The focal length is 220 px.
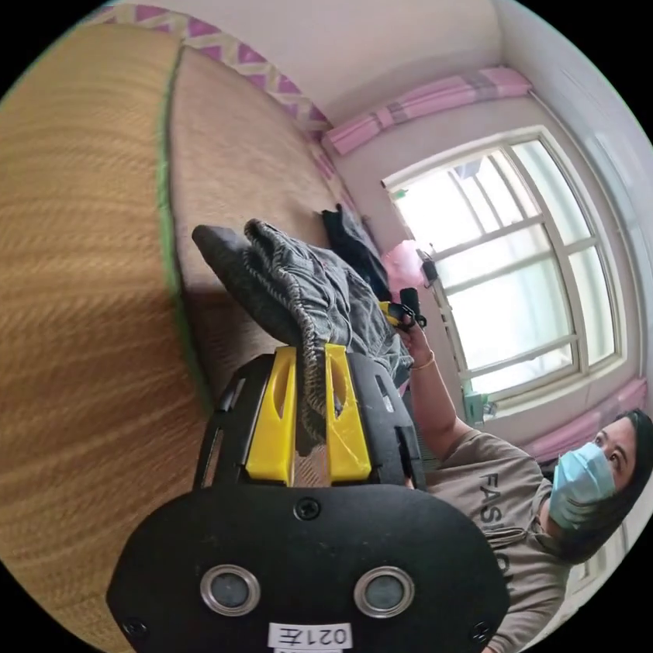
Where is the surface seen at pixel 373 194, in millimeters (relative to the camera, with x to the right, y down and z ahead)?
(459, -1270, 1879)

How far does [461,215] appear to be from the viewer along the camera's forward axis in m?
1.728

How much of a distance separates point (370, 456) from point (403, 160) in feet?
8.005

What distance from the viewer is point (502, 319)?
1.687 m

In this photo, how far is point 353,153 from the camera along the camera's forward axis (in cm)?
179.5

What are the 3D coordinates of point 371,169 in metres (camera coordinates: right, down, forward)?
(0.447, -1.528, 1.812)

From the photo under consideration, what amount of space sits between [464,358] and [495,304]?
0.595 metres

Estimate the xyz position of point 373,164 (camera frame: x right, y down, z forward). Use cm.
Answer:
(47.1, -157.5, 179.2)

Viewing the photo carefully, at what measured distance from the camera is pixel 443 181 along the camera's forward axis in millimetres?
1772

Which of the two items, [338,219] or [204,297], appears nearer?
[204,297]

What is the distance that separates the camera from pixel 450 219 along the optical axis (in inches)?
70.29

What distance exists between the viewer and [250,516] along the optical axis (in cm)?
4.0

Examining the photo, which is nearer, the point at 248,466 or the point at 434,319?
the point at 248,466

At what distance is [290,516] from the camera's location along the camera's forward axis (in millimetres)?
41

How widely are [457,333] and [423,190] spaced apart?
56.65 inches

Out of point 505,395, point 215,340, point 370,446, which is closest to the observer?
point 370,446

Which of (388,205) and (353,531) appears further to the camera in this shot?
(388,205)

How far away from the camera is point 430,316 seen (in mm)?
1944

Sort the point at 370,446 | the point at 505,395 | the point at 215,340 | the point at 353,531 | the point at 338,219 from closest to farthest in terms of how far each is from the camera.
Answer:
the point at 353,531 → the point at 370,446 → the point at 215,340 → the point at 338,219 → the point at 505,395

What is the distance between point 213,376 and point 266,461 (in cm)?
23.0

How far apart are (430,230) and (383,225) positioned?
469 millimetres

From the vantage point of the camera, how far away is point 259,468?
0.192 feet

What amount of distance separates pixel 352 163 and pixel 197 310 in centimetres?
227.7
